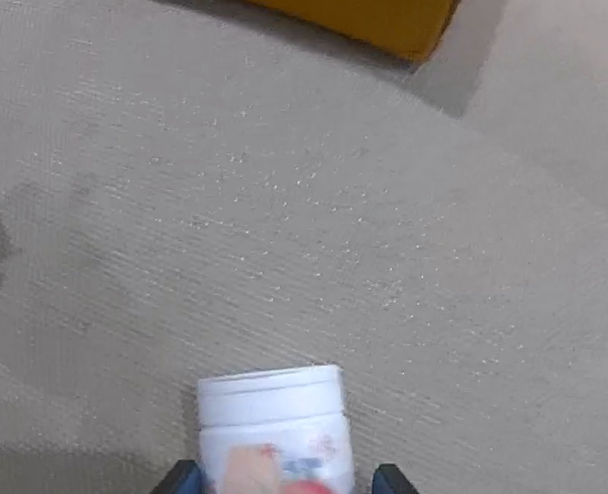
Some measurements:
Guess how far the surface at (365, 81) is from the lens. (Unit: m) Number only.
0.212
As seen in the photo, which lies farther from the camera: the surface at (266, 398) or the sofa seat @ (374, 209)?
sofa seat @ (374, 209)
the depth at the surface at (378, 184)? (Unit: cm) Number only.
19.9
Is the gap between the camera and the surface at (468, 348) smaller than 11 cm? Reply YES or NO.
NO.
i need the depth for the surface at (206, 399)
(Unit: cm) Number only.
14.1
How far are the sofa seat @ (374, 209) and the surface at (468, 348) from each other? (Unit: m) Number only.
0.056
